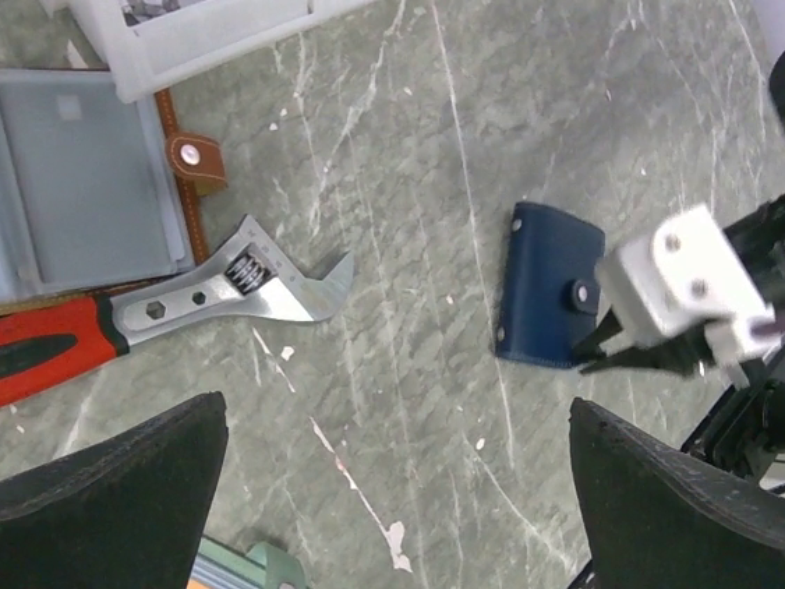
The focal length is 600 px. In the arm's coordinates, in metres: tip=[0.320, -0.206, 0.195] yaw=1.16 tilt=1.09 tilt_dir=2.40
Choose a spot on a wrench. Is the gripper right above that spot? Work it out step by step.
Wrench: at (109, 328)
Where the gripper would land: (217, 404)
Gap right in the picture ≈ -0.052 m
Gap up in the picture ≈ 0.033 m
Picture right, in the arm's axes = (cos(yaw), sin(yaw)) = (cos(1.16), sin(1.16)) = (0.399, 0.917)
Picture up, in the arm's axes = (-sin(yaw), cos(yaw)) = (-0.917, 0.399)
Move = gap right · picture right + gap up · picture up = -0.052 · (0.399, 0.917) + 0.033 · (-0.917, 0.399) = (-0.051, -0.035) m
New position = tip + move = (0.320, -0.206) + (-0.051, -0.035) = (0.269, -0.241) m
Distance to move = √((-0.051)² + (-0.035)²) = 0.062 m
Lined up (within 0.02 m)? 0.062 ≥ 0.02, so no
